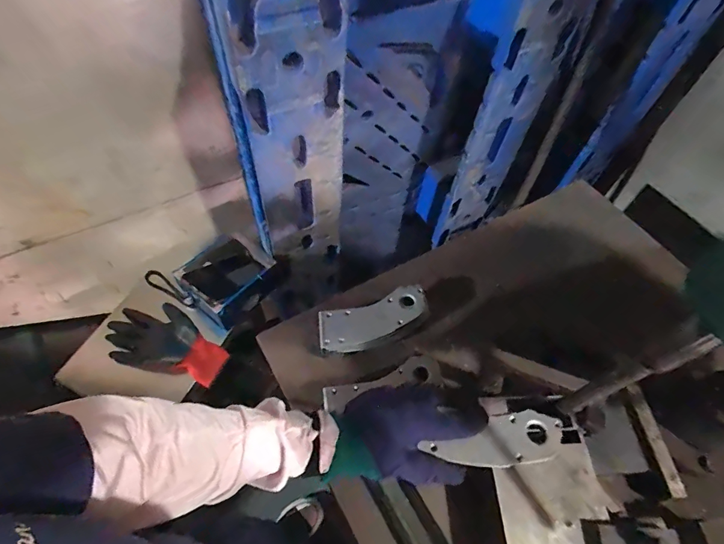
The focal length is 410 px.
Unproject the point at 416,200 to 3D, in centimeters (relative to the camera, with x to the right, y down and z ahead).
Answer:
(14.0, -18.5, 105.3)

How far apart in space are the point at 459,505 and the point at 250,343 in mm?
435

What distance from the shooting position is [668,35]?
818mm

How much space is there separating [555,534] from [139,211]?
81.7 cm

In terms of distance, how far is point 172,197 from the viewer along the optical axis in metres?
0.79

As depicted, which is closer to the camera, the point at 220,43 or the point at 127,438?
the point at 127,438

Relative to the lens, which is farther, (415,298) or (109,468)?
(415,298)

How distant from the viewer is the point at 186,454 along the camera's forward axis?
34.5cm

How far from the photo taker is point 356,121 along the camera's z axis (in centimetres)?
78.5

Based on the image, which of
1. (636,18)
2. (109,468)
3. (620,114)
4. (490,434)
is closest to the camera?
(109,468)

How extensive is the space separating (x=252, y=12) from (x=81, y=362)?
0.66 metres

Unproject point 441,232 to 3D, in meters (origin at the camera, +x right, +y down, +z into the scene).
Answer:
(0.200, -0.099, 1.033)

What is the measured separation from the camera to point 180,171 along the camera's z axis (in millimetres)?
760

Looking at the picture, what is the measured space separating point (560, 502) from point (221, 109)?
0.74m

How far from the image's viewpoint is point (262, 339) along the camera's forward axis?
0.68 metres

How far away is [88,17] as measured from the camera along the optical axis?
0.57m

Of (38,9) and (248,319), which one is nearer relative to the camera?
(38,9)

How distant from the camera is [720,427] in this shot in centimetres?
50.3

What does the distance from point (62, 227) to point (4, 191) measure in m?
0.10

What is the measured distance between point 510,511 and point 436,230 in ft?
2.28

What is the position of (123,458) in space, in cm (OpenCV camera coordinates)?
(-17.2, 13.5, 29.6)

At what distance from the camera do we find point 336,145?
638 mm

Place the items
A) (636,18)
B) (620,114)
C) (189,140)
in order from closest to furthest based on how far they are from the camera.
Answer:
(189,140) → (636,18) → (620,114)
